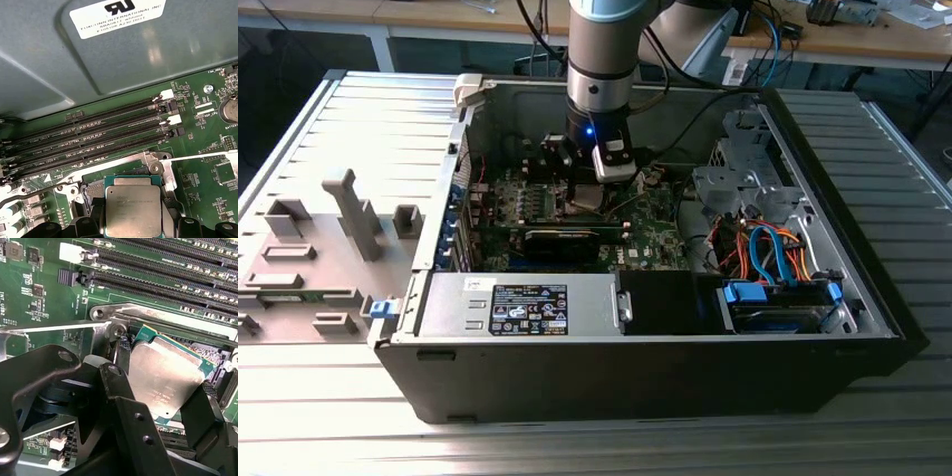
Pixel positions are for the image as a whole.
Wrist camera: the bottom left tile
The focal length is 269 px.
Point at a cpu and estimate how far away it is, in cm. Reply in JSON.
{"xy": [159, 381], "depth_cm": 14.7}
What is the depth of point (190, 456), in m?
0.20
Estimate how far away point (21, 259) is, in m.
0.13
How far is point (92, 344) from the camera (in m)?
0.15
